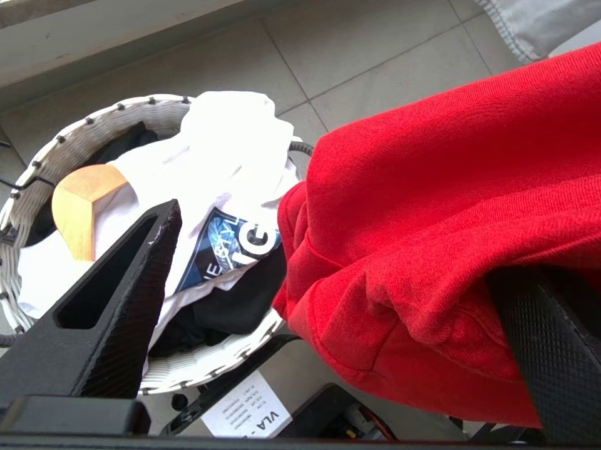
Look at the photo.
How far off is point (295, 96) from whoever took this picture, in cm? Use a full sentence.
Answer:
Relative to the camera, point (295, 96) sits at a depth of 96 cm.
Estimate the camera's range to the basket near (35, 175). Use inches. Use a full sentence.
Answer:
Measured from the camera, the basket near (35, 175) is 17 in away.
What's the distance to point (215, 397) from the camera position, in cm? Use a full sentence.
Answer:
From where the picture was taken, point (215, 397) is about 56 cm away.
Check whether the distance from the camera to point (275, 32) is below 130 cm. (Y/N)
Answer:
Y
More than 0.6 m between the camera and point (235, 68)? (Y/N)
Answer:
Y
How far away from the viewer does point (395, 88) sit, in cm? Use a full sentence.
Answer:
The range from the camera to point (395, 88) is 110 cm.
